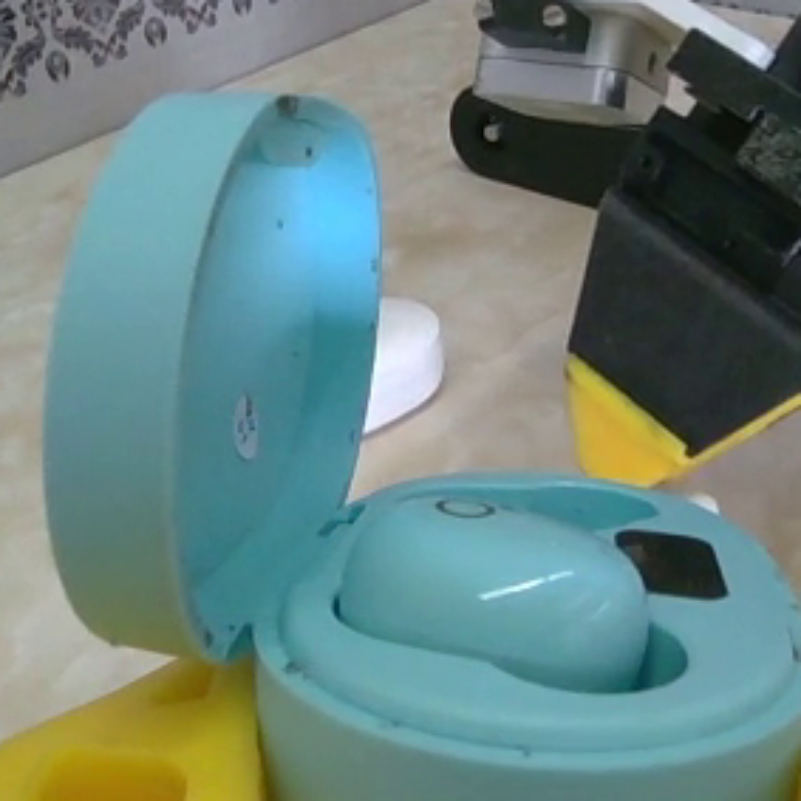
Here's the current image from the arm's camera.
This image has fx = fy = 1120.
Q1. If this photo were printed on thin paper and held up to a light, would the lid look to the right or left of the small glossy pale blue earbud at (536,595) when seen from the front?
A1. left

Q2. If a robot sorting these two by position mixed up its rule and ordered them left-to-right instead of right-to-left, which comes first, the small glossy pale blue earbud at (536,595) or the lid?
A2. the lid

